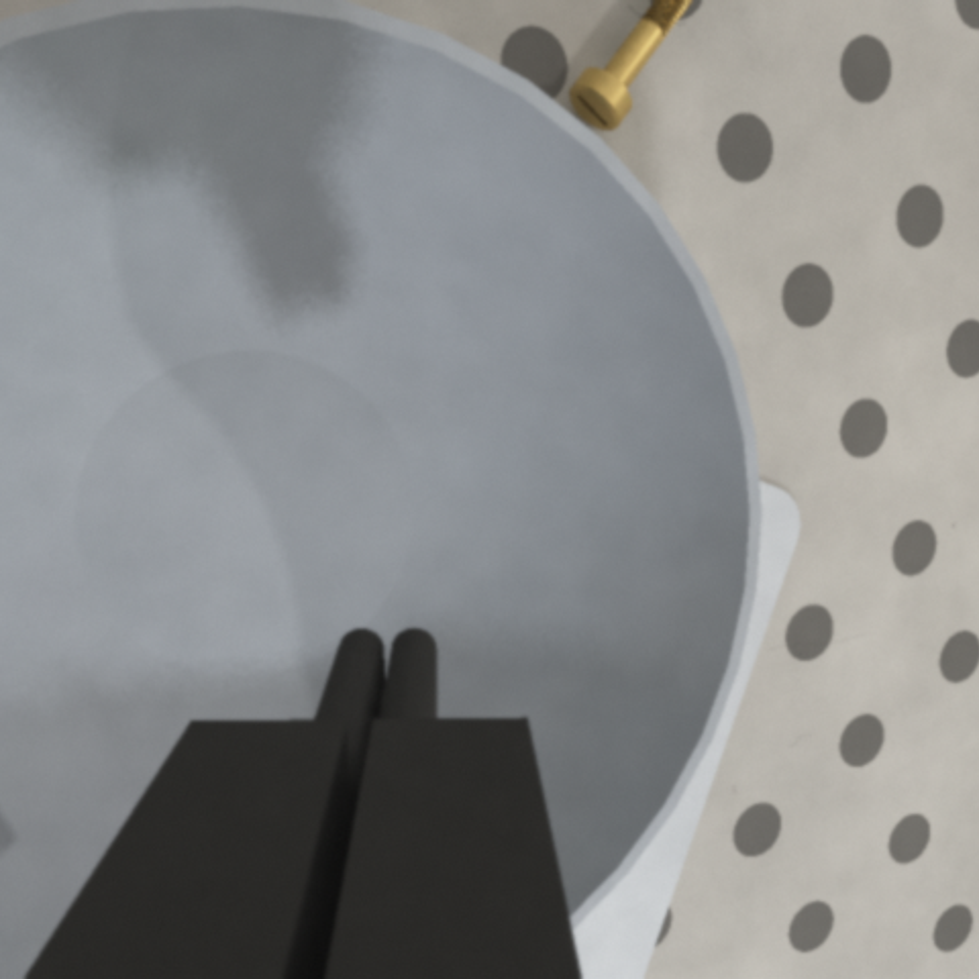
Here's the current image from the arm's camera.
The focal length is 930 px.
lateral/vertical alignment correction for the bowl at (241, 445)
No need to be exact.
left by 4cm, up by 3cm

Is the gripper currently to the right of the bolt, so that it must move left? True or false?
false

Quick sanity check: is the point at (282, 190) closer than 4.4cm to the end effector tips? True or false?
false

